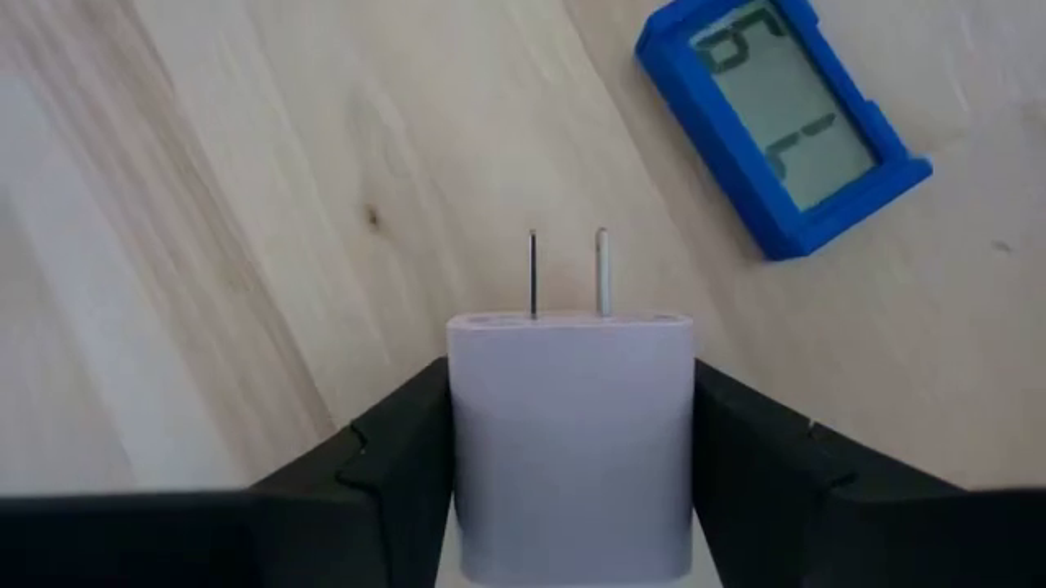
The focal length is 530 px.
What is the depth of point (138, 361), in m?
0.123
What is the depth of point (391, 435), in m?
0.071
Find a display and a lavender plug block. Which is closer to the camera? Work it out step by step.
Display: at (785, 133), depth ≈ 11.6 cm
Lavender plug block: at (569, 433), depth ≈ 8.4 cm
Compare the depths: 8.4 < 11.6
Answer: lavender plug block
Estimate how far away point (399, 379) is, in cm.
12.3
